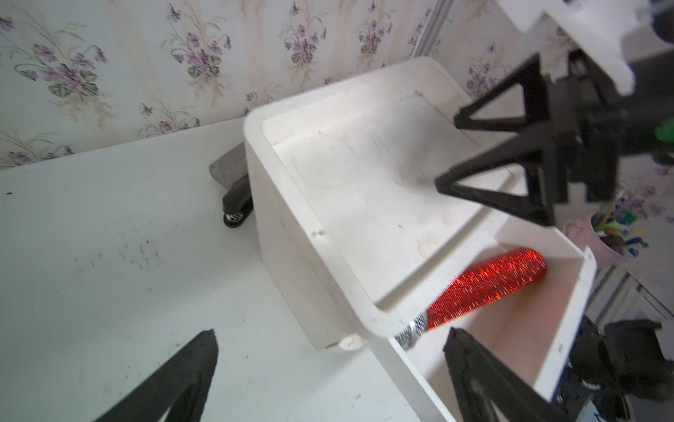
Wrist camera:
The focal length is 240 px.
In this wrist-cam shot, is the white plastic box located at (368, 242) right of the fingers?
A: Yes
B: No
A: Yes
By how much should the gripper move forward to bring its tips level with the white plastic box located at (368, 242)?
A: 10 cm
B: 5 cm
A: 10 cm
